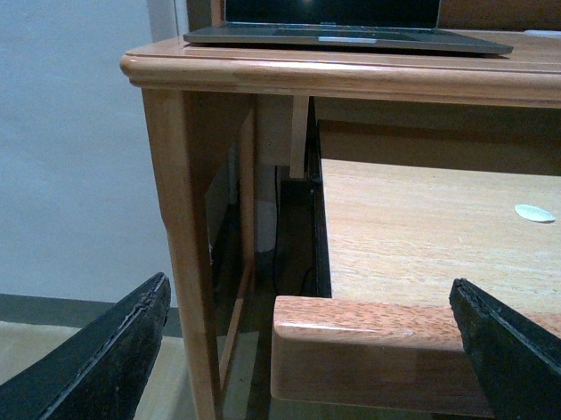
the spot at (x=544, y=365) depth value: 7.1 cm
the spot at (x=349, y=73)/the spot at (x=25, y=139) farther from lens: the spot at (x=25, y=139)
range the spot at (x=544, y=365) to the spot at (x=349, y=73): 24.5 cm
